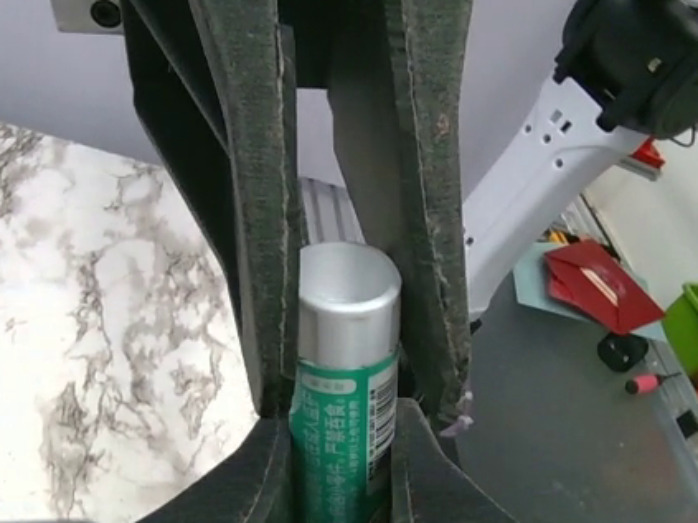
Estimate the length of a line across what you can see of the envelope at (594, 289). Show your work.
Physical span ≈ 15.8 cm
Endpoints: (555, 249), (634, 329)
Apparent span = sqrt((634 - 555)^2 + (329 - 249)^2) = 112 px
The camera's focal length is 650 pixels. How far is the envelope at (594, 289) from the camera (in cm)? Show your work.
Depth = focal length * physical span / apparent span = 650 * 15.8 / 112 = 91.7 cm
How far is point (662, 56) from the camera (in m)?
0.37
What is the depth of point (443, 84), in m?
0.09
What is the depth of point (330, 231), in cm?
77.0
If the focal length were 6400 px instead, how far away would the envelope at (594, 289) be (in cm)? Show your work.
Depth = focal length * physical span / apparent span = 6400 * 15.8 / 112 = 902.9 cm
